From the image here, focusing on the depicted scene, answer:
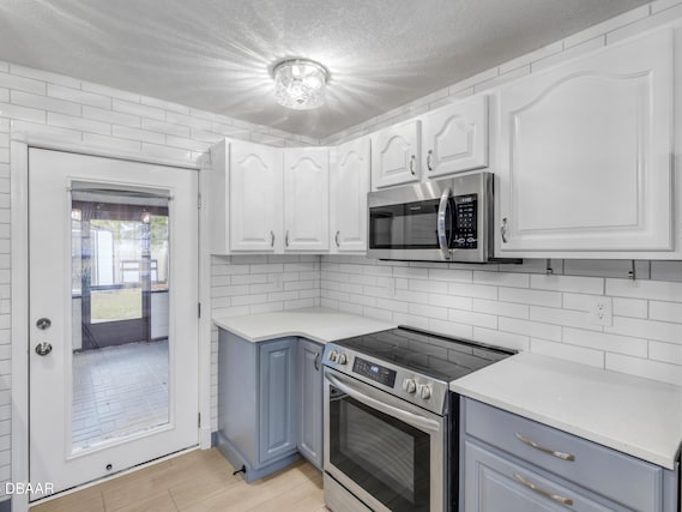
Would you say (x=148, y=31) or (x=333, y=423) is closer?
(x=148, y=31)

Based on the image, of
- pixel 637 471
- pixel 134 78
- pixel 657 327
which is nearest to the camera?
pixel 637 471

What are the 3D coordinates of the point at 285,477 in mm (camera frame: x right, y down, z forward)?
(-355, 1433, 2331)

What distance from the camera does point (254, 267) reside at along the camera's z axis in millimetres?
2890

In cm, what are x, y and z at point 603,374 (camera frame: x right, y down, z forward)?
(113, 51, 156)

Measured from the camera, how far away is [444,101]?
229 cm

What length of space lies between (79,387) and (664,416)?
2888 millimetres

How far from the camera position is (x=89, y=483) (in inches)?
87.5

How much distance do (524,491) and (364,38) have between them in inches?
78.2

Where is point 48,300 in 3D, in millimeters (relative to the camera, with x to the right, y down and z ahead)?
(-1702, 259, 2099)

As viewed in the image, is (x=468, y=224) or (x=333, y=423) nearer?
(x=468, y=224)

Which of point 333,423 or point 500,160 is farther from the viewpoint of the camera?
point 333,423

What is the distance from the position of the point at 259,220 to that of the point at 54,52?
4.58 feet

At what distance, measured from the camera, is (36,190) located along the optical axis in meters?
2.06

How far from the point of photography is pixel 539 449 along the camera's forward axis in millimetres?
1217

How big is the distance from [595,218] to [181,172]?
2.45m

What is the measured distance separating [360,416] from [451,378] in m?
0.60

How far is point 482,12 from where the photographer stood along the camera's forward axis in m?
1.55

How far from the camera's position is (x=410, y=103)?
8.19 feet

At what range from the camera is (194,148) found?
260 cm

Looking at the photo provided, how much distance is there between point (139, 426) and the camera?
7.98ft

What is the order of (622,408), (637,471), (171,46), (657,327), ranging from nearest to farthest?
(637,471) → (622,408) → (657,327) → (171,46)

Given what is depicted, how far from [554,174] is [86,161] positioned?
2.54 metres
